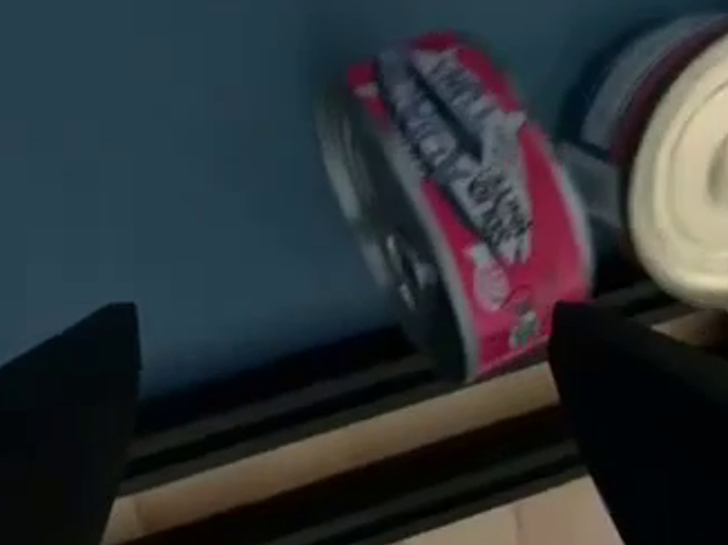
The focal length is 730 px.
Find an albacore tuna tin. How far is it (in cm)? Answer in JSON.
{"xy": [458, 199], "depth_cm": 14.9}
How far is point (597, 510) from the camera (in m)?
0.274
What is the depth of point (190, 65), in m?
0.206
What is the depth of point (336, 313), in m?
0.241
